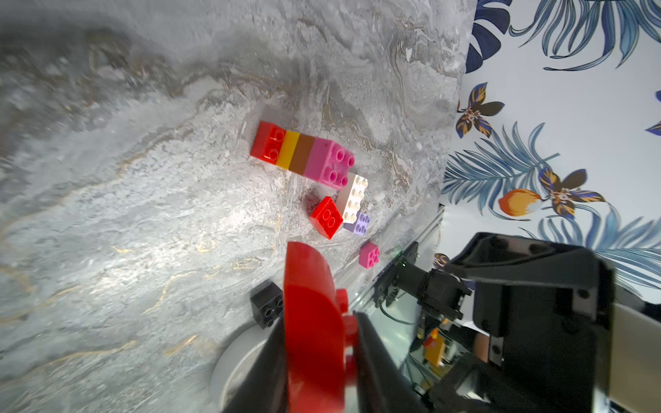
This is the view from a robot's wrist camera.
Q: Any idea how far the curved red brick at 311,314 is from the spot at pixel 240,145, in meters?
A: 0.160 meters
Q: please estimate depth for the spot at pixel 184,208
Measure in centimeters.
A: 18.0 centimeters
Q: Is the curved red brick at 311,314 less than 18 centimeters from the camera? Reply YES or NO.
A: YES
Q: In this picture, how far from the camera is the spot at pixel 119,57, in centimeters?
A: 13.2 centimeters
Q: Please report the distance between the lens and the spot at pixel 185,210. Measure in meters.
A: 0.181 meters
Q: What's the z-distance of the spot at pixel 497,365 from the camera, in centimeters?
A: 19.6 centimeters
